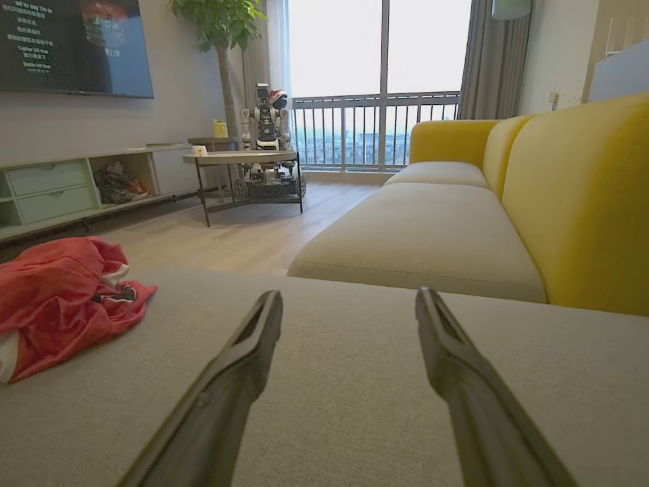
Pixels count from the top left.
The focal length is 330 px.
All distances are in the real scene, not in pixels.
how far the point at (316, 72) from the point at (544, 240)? 399 cm
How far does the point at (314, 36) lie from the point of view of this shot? 401 cm
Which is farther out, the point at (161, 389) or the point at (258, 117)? the point at (258, 117)
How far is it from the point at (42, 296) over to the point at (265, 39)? 426 cm
